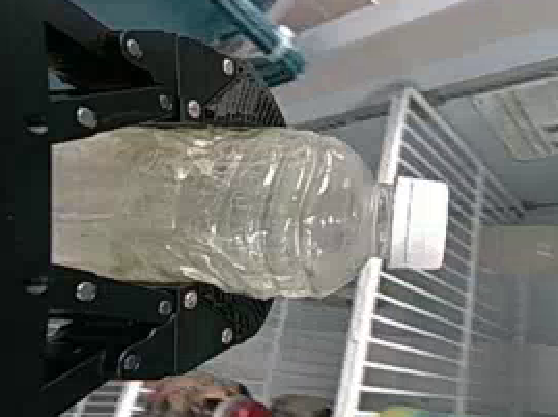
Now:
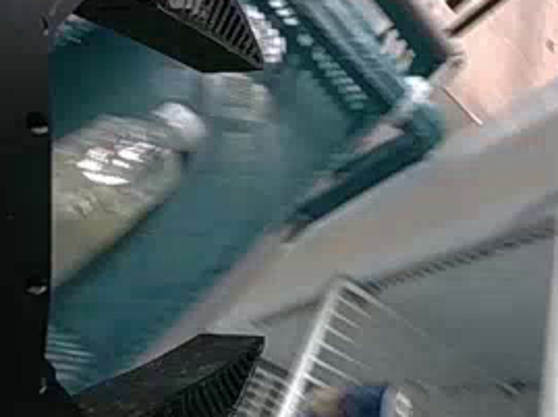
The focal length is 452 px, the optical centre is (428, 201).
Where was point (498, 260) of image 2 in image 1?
[353, 128]
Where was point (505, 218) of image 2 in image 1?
[356, 99]
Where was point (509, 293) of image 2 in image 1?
[362, 153]
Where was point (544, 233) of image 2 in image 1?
[385, 112]
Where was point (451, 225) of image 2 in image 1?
[315, 101]
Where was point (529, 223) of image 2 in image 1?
[375, 103]
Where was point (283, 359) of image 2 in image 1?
hidden
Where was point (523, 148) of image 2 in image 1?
[368, 51]
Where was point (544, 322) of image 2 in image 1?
hidden
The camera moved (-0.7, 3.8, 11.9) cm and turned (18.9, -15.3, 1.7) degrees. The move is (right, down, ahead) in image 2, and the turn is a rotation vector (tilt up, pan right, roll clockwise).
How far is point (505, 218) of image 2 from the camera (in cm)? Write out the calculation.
Match in image 1: (356, 99)
Lens distortion: small
Corrected for the turn = (356, 99) rotated by (-18.9, 15.3, -1.7) degrees = (478, 251)
Disparity in y = 251 − 218 = 33 px
Pixels from centre = 251 − 201 = 50 px
Depth = (focal length × move down − pixels from centre × move ahead) ÷ disparity = (452 × 3.8 − 50 × 11.9) ÷ 33 = (1717.6 − 595) ÷ 33 = 1122.6 ÷ 33 = 34.0 cm
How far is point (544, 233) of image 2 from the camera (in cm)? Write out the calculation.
Match in image 1: (385, 112)
Lens distortion: small
Corrected for the turn = (385, 112) rotated by (-18.9, 15.3, -1.7) degrees = (507, 263)
Disparity in x = 507 − 544 = -37 px
Pixels from centre = 507 − 428 = 79 px
Depth = (focal length × move right − pixels from centre × move ahead) ÷ disparity = (452 × (-0.7) − 79 × 11.9) ÷ (-37) = (-316.4 − 940.1) ÷ (-37) = -1256.5 ÷ (-37) = 34.0 cm
